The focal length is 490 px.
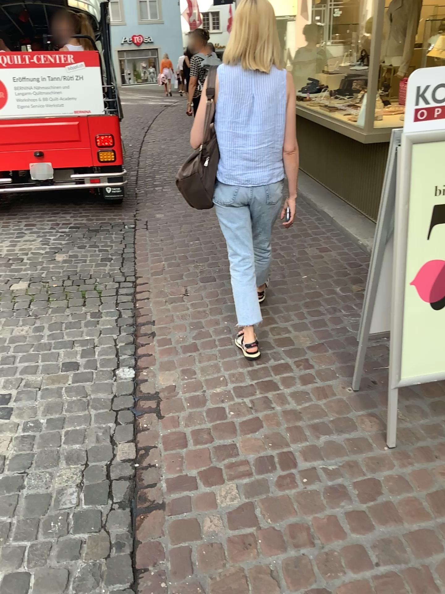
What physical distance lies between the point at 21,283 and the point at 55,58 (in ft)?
6.42

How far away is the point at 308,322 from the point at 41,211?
314 centimetres

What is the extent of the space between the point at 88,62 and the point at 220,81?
2522 mm

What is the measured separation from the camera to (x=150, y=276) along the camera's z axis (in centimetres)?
350

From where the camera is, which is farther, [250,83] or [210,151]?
[210,151]

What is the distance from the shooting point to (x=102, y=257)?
383 cm

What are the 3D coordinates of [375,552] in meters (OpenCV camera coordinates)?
(0.49, 0.83, 1.56)

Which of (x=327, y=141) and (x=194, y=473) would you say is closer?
(x=194, y=473)

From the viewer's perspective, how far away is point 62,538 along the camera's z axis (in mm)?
1660

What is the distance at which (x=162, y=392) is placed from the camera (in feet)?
7.73

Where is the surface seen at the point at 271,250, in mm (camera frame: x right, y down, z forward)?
(383, -307, 3807)

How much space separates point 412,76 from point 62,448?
74.6 inches

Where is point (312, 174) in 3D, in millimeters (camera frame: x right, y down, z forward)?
(850, -1082, 4594)

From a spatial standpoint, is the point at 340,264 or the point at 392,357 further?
the point at 340,264

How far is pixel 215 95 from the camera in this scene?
6.93ft

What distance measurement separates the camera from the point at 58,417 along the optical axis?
86.1 inches

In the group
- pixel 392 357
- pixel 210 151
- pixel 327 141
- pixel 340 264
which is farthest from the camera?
pixel 327 141

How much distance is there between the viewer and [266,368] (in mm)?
2455

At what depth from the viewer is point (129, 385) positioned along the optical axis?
2.41 m

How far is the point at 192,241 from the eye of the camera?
4086 mm

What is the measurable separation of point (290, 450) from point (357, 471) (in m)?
0.27

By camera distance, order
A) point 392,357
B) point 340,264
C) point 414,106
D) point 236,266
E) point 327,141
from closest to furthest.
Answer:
point 414,106, point 392,357, point 236,266, point 340,264, point 327,141

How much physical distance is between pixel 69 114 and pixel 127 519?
3547 millimetres
